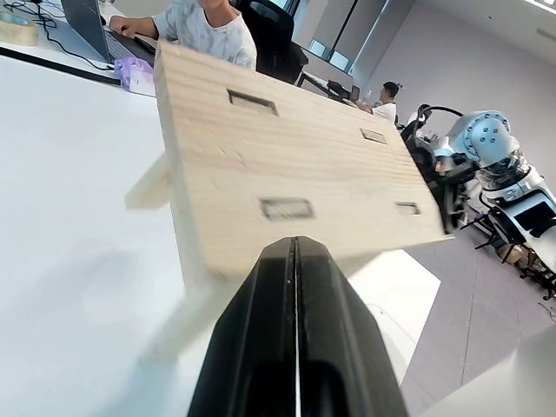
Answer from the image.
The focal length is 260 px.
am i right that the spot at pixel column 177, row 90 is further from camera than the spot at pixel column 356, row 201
no
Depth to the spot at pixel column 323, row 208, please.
about 16.4cm
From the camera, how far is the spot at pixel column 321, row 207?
about 16.4cm
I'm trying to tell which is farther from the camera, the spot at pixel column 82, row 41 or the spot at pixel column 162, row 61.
the spot at pixel column 82, row 41
